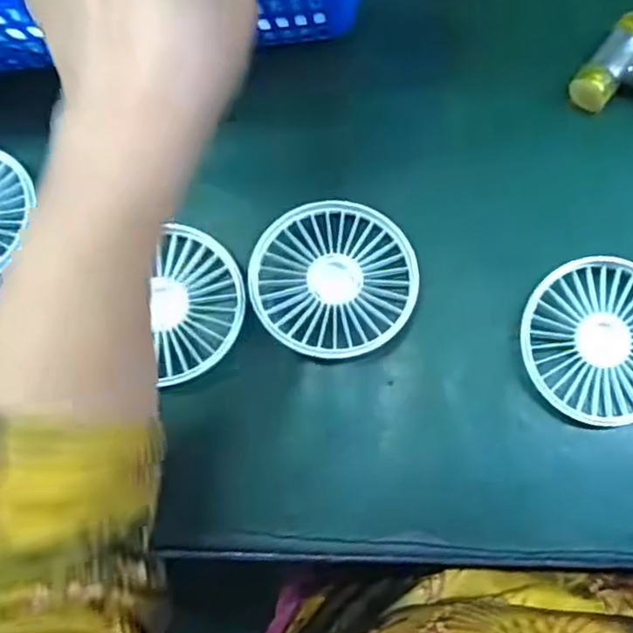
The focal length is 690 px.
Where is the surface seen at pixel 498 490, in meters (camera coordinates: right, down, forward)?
(0.100, 0.093, 0.360)

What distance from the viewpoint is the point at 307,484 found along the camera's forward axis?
0.373m

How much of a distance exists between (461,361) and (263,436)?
0.378 feet

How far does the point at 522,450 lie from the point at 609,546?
6.6cm

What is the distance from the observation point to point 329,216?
15.53 inches

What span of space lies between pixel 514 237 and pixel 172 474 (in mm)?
228

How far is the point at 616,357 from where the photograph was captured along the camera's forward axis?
34.4 cm

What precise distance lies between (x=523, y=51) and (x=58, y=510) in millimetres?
348

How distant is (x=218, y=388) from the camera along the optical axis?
38.7 centimetres

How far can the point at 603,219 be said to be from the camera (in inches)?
14.71

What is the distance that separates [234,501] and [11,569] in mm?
116

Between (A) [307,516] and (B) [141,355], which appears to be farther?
(A) [307,516]

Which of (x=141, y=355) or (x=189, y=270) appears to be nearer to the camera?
(x=141, y=355)

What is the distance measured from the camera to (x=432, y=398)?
1.234 ft

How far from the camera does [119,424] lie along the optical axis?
11.44 inches

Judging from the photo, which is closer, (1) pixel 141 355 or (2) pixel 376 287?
(1) pixel 141 355

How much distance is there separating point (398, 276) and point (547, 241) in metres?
0.090

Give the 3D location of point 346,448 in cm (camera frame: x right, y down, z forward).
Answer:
(2.0, 7.0, 37.3)

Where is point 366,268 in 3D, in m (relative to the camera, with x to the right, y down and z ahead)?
(0.031, -0.027, 0.385)

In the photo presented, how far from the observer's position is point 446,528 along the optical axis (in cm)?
35.5

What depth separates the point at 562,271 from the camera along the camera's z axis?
14.08 inches
